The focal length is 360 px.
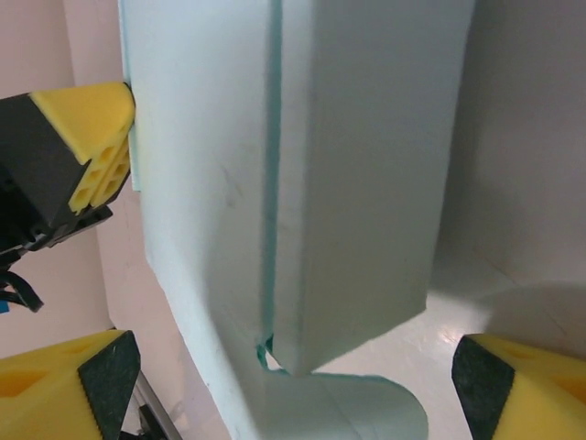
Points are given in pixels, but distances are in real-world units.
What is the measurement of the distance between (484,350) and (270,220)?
56 millimetres

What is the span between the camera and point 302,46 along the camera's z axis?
0.06 metres

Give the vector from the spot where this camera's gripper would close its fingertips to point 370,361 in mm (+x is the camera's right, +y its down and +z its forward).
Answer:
(27, 17, 34)

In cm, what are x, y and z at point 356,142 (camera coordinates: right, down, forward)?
(1.2, -1.4, 6.6)

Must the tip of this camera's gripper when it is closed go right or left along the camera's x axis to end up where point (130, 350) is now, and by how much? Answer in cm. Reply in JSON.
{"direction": "left", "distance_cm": 4.3}

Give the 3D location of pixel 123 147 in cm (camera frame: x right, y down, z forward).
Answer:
(-8.2, -3.6, 17.5)

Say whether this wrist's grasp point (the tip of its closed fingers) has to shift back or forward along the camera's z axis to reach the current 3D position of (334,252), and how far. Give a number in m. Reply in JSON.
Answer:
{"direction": "back", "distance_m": 0.024}

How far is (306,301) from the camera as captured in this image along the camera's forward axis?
0.07 m

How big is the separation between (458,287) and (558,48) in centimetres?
5.9

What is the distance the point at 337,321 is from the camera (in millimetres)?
75

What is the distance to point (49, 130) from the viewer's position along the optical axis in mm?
152

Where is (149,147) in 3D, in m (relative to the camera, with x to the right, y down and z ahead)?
(-0.060, -0.031, 0.153)

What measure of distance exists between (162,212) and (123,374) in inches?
2.94

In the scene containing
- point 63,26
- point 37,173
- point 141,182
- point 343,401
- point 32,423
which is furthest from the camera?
point 63,26

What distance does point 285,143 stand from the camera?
0.07 metres

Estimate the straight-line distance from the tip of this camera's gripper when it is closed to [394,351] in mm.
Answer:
42

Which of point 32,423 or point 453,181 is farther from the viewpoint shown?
point 453,181

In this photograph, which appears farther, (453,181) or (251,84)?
(453,181)

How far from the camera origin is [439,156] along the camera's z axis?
3.07 inches

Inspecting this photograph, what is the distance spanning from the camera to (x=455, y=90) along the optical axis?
7.5cm

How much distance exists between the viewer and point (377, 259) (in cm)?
7.6

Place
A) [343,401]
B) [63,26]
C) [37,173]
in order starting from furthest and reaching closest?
[63,26] → [37,173] → [343,401]

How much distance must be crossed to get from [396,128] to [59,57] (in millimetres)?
630

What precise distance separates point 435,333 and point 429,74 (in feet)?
0.24

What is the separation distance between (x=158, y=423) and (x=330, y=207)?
435mm

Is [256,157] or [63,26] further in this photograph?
[63,26]

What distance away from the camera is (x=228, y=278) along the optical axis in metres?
0.09
